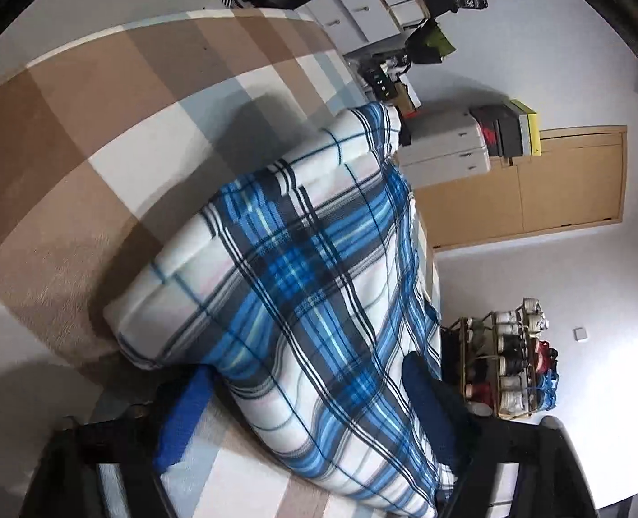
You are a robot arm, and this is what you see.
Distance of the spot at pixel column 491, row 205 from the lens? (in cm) Around 190 centimetres.
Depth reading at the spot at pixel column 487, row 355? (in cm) The spot at pixel column 487, row 355 sits about 134 centimetres away.
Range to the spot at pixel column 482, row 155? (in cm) That's 127 centimetres.
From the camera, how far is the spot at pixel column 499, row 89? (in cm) Looks like 124 centimetres.
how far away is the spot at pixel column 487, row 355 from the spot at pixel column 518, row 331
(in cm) roughly 25 centimetres
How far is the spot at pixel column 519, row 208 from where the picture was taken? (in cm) Roughly 180 centimetres from the viewpoint.
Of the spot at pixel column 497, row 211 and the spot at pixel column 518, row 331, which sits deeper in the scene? The spot at pixel column 497, row 211 is more distant.
